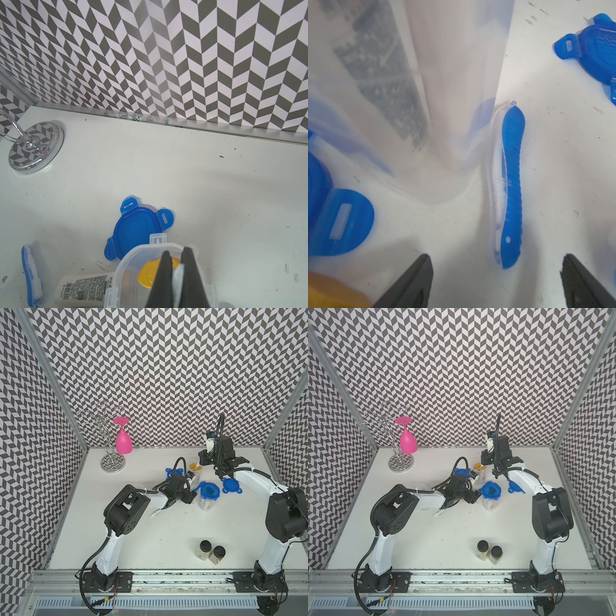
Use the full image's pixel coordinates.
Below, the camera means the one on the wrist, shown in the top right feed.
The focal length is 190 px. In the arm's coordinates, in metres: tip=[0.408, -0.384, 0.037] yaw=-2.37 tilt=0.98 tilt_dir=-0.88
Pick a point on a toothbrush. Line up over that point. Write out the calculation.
Toothbrush: at (511, 182)
Going straight down, the gripper lands at: (485, 259)
Error right in the picture ~ 0.016 m
Error up in the picture ~ 0.042 m
Picture right, in the arm's axes = (cos(yaw), sin(yaw)) = (cos(-2.37), sin(-2.37)) = (-0.717, -0.697)
Picture up, in the arm's axes = (-sin(yaw), cos(yaw)) = (0.697, -0.717)
Move = error right * picture right + error up * picture up = 0.016 * (-0.717, -0.697) + 0.042 * (0.697, -0.717) = (0.018, -0.041) m
New position = tip + move = (0.408, -0.384) + (0.018, -0.041) = (0.426, -0.425) m
Distance to move = sqrt(0.018**2 + (-0.041)**2) = 0.045 m
Lined up before the move (within 0.02 m)? 0.045 >= 0.02, so no
